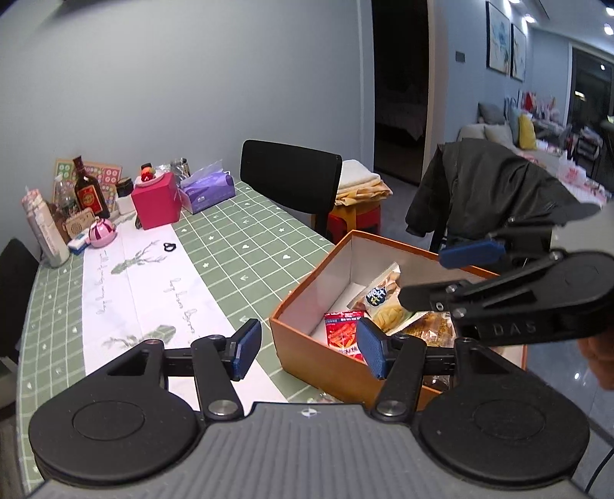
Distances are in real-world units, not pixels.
Q: distance between point [452, 224] and point [178, 48]?
Approximately 1.053 m.
Determine whether point [263, 168] is located at a distance greater than 0.5 m from the camera.
Yep.
Determine the distance from point [392, 221] to point [363, 268].
Approximately 1.683 m.
Does point [416, 22] appear closer to the camera than point [178, 48] in this picture?
Nope.
How much farther from the viewer is point [452, 224] than point [363, 268]?
Approximately 0.205 m.
Compute the depth of point [392, 221] in camera coordinates.
Approximately 2.058 m.
